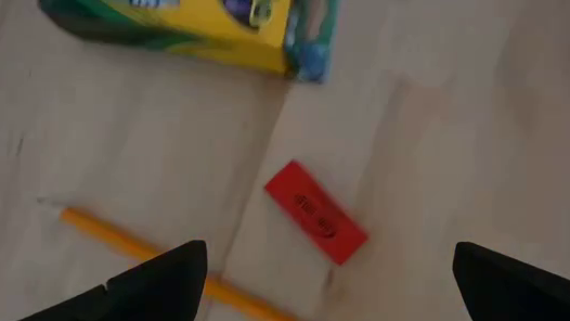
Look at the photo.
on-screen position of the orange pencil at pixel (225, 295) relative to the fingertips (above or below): below
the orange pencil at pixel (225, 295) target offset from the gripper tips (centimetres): 4 left, 4 down and 3 forward
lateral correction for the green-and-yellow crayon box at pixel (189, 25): left
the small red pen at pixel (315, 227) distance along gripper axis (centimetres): 5
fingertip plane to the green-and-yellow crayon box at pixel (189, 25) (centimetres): 6
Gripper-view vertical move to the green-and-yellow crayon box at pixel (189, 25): up
